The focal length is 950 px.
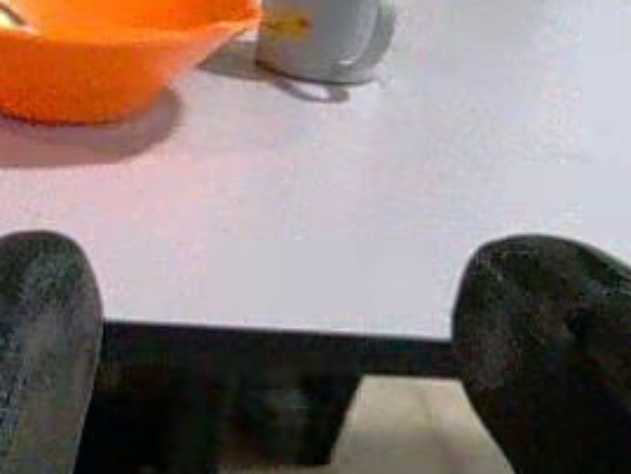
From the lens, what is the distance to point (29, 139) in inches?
15.22

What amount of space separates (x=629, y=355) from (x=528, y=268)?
0.057 ft

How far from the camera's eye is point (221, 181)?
382mm

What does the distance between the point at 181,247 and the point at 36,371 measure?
9.96 inches

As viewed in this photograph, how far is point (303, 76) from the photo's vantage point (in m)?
0.527

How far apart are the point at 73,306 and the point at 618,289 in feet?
0.160

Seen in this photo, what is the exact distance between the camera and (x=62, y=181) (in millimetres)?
356

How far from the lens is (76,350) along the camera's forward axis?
0.090 m

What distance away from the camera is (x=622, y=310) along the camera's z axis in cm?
8.1

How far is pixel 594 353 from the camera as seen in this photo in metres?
0.079

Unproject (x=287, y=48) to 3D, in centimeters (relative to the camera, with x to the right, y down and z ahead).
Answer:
(-1.7, -10.6, 52.6)

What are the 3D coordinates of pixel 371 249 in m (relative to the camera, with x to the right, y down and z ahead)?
(0.019, 0.004, 0.346)

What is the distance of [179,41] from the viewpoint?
1.225 feet

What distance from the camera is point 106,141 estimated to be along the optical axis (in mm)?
400

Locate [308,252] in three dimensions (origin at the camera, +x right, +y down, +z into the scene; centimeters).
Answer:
(-0.3, 0.5, 33.8)
